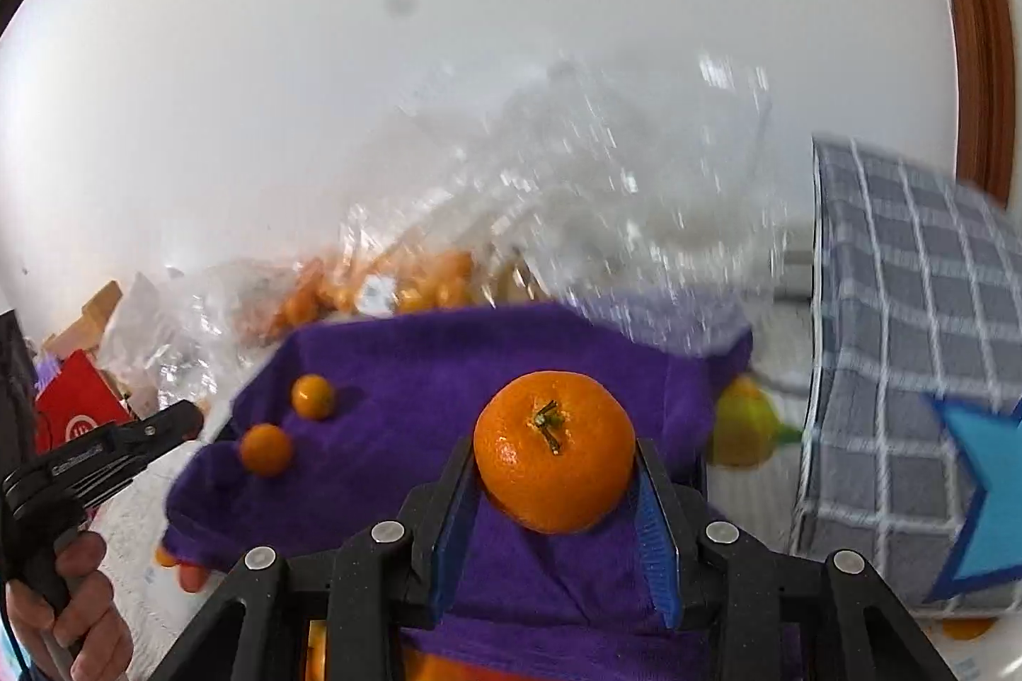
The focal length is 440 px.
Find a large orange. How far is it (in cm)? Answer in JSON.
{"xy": [555, 442], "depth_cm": 10.3}
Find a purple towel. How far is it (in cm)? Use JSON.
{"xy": [560, 609], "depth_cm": 15.6}
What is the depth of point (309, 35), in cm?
33.6
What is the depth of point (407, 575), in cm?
6.9
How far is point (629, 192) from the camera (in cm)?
28.0
